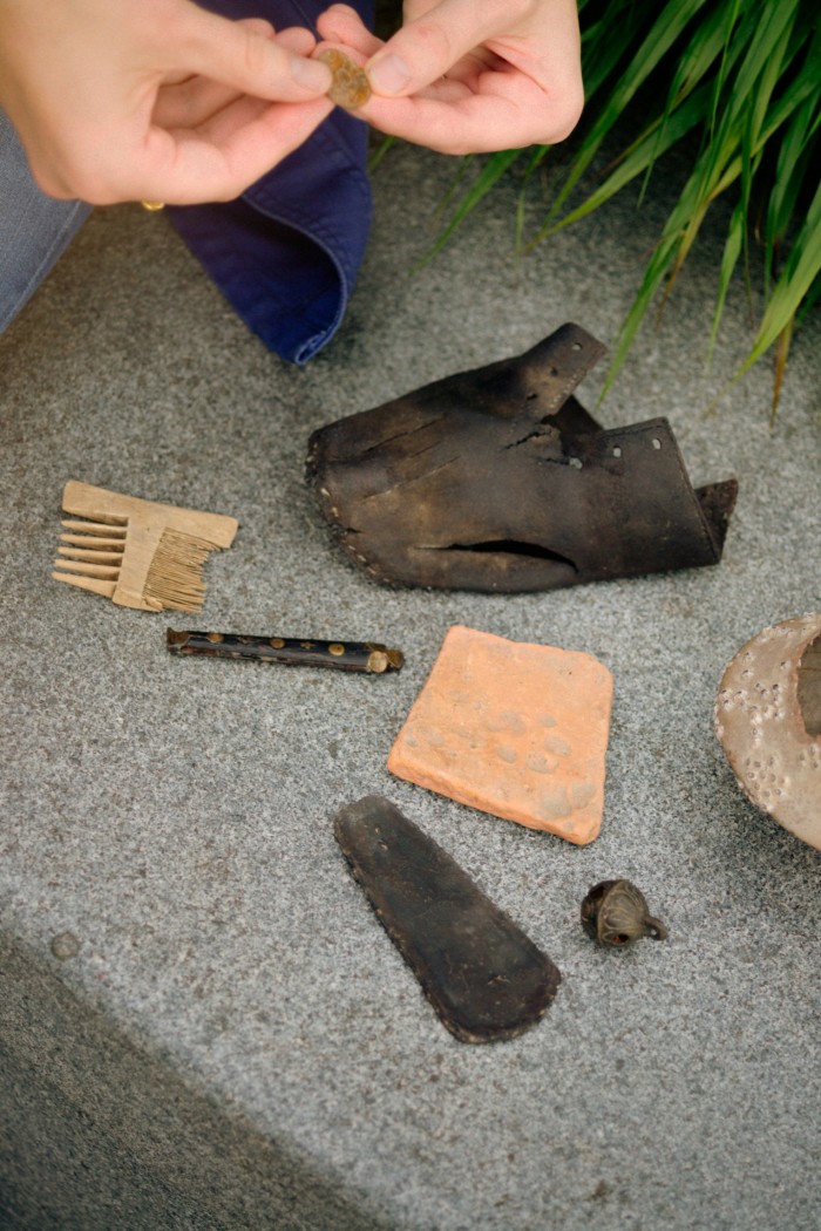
Prompt: Would the bone comb go between two walls 3 inches apart?
Response: Yep

Prompt: Quick check: width of the terracotta tile fragment?
Response: That'd be about 3.6 inches.

Prompt: how long the bone comb is?
Response: Somewhere around 3.2 inches.

Prompt: Is the small brown artefact at (618, 913)'s width bigger than 2.5 inches?
Response: Nope

